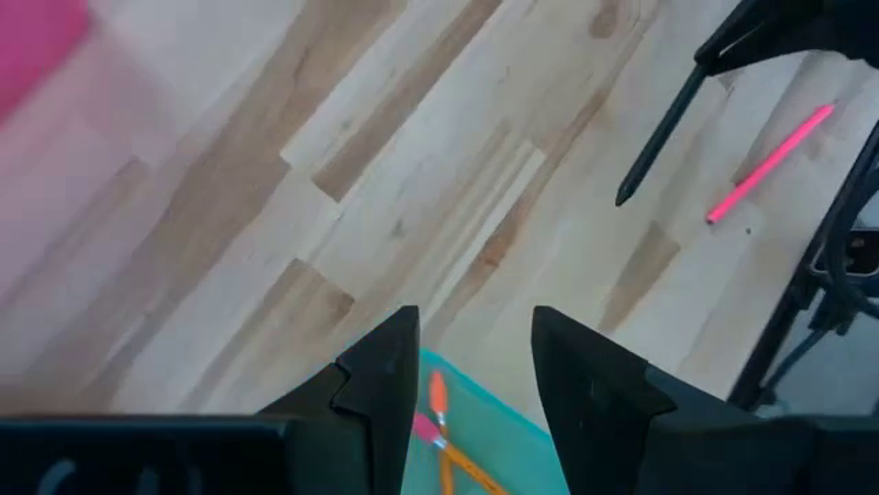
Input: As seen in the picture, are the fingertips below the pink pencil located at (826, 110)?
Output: yes
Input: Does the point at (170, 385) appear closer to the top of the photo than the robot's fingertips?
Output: no
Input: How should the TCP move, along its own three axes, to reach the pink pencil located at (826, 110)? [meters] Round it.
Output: 0.31 to the right, 0.04 up and 0.29 forward
